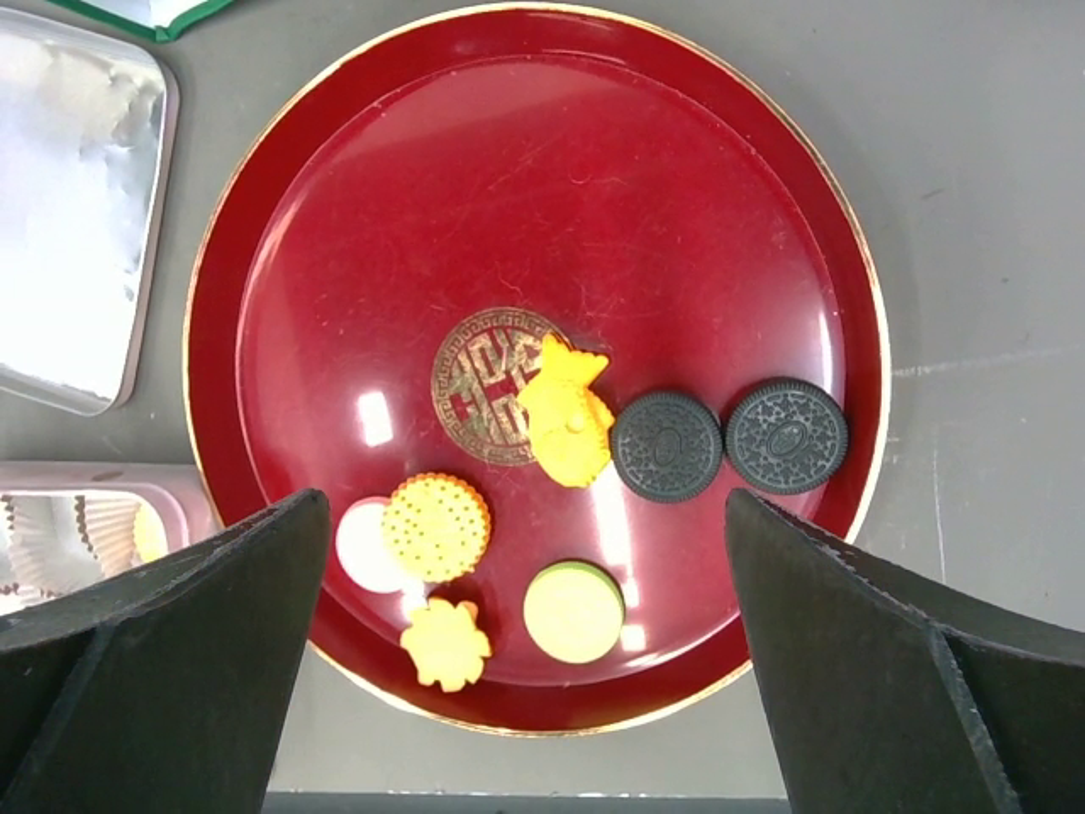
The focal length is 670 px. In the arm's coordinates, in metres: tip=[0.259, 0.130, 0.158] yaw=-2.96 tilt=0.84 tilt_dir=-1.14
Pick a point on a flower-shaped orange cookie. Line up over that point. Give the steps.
Flower-shaped orange cookie: pixel (446, 645)
Going straight down, the gripper lands at: (612, 443)
Offset right in the picture ~ -0.075 m
Offset up in the picture ~ -0.095 m
Picture right, in the arm's axes = (cos(yaw), sin(yaw)) = (cos(-2.96), sin(-2.96)) = (-0.984, -0.181)
Picture up, in the arm's axes = (-sin(yaw), cos(yaw)) = (0.181, -0.984)
Move = offset right * picture right + offset up * picture up = -0.075 * (-0.984, -0.181) + (-0.095) * (0.181, -0.984) = (0.057, 0.107) m
Goal = tip + move = (0.259, 0.130) + (0.057, 0.107) = (0.316, 0.237) m
Length of the move = sqrt(0.057**2 + 0.107**2) = 0.121 m
Lined up already (within 0.02 m)? 0.121 >= 0.02, so no
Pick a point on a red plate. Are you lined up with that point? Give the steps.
Red plate: pixel (502, 173)
Going straight down, the gripper lands at: (612, 443)
Offset right in the picture ~ -0.050 m
Offset up in the picture ~ 0.114 m
Picture right, in the arm's axes = (cos(yaw), sin(yaw)) = (cos(-2.96), sin(-2.96)) = (-0.984, -0.181)
Picture up, in the arm's axes = (-sin(yaw), cos(yaw)) = (0.181, -0.984)
Move = offset right * picture right + offset up * picture up = -0.050 * (-0.984, -0.181) + 0.114 * (0.181, -0.984) = (0.070, -0.103) m
Goal = tip + move = (0.259, 0.130) + (0.070, -0.103) = (0.329, 0.027) m
Length of the move = sqrt(0.070**2 + (-0.103)**2) = 0.125 m
Lined up (within 0.02 m)? 0.125 >= 0.02, so no
